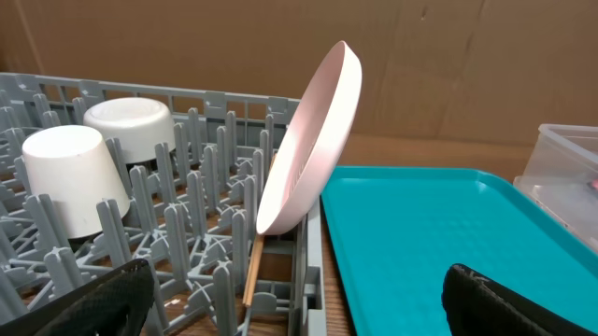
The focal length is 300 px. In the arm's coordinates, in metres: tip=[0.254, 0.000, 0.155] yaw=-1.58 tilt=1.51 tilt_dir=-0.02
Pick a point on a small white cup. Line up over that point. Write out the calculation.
Small white cup: at (69, 163)
Going straight down, the gripper lands: below the image
Offset right in the image ≈ -0.179 m
Offset up in the image ≈ 0.145 m
Image right, in the arm's axes = (cos(yaw), sin(yaw)) = (cos(-1.58), sin(-1.58)) = (-0.009, -1.000)
Image up, in the arm's axes = (-sin(yaw), cos(yaw)) = (1.000, -0.009)
Move = offset right × image right + offset up × image up = -0.179 × (-0.009, -1.000) + 0.145 × (1.000, -0.009) = (0.147, 0.178) m
Goal = tip + move = (0.254, 0.000) + (0.147, 0.178) = (0.401, 0.178) m
Distance to move = √(0.147² + 0.178²) = 0.231 m
Lined up to begin with (within 0.02 m)? 0.231 ≥ 0.02, so no
